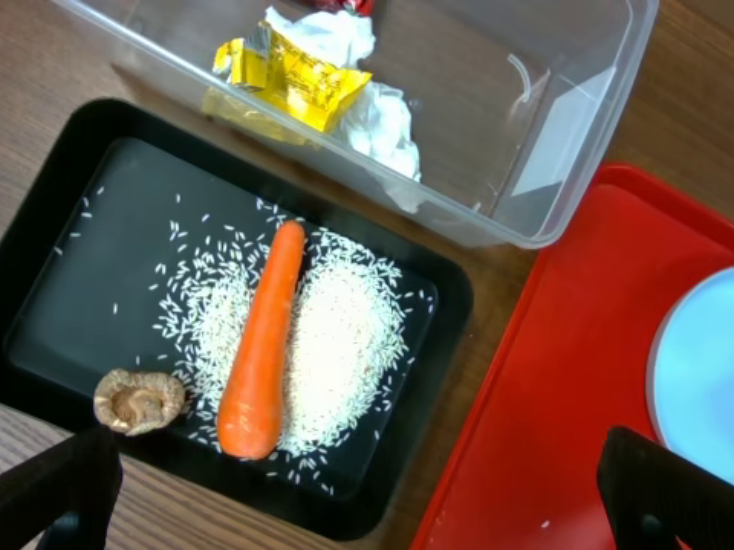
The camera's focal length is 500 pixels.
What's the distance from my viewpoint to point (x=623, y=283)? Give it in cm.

Point (x=623, y=283) sits about 38.4 cm away.

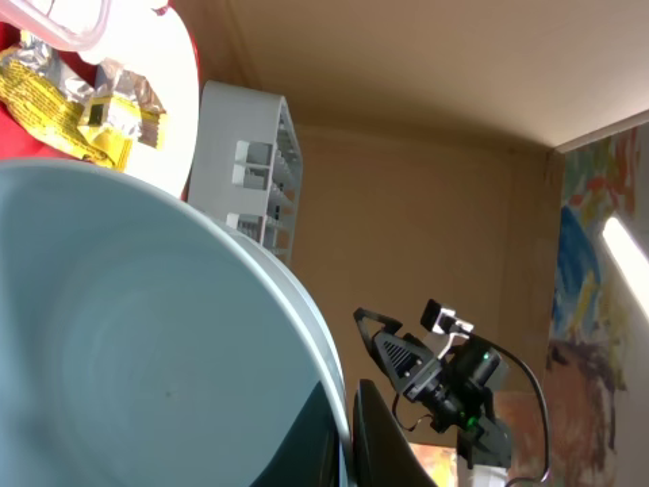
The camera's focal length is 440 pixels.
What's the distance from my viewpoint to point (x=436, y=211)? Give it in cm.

Point (x=436, y=211) sits about 108.7 cm away.

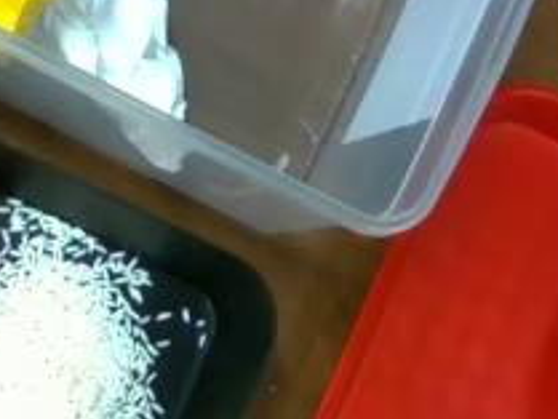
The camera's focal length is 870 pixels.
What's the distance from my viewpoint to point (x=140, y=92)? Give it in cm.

Point (x=140, y=92) sits about 32.8 cm away.

